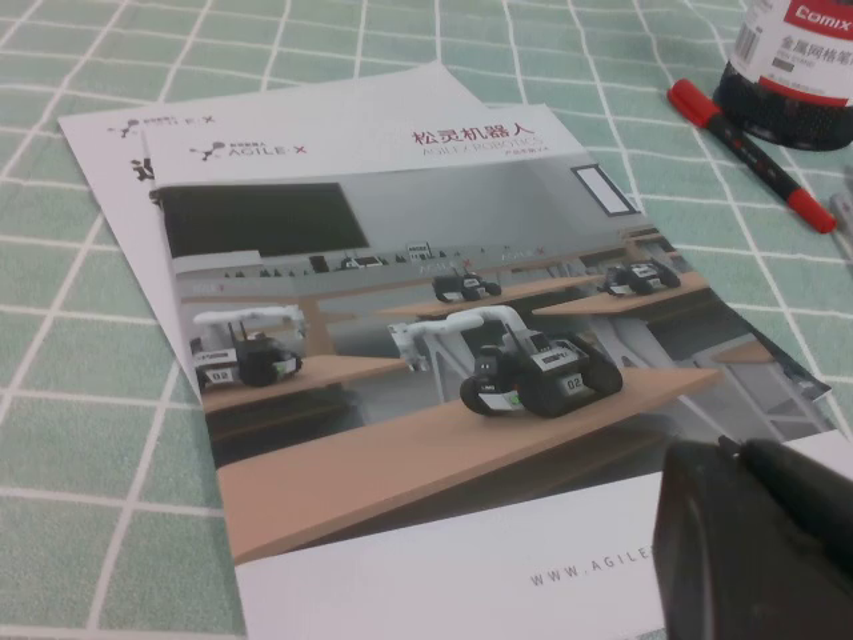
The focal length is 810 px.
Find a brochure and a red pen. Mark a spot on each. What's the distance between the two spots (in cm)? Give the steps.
Brochure: at (440, 323), depth: about 34.2 cm
Red pen: at (695, 106), depth: about 51.5 cm
Gap across the image: about 21.3 cm
Depth gap = 51.5 - 34.2 = 17.3 cm
Total distance = sqrt(gap across the image^2 + depth gap^2) = sqrt(21.3^2 + 17.3^2) = 27.4 cm
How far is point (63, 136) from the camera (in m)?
0.43
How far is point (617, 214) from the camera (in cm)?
42.3
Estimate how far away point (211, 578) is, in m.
0.25
